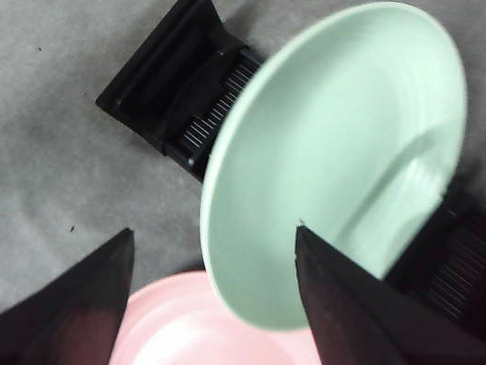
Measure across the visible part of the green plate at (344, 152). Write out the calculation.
Real size ≈ 19.0 cm
Edge pixels: (224, 301), (437, 22)
Size in the image = √((437 - 224)² + (301 - 22)²) = 351 px
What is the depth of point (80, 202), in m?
0.370
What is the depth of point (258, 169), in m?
0.230
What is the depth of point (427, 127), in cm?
27.4
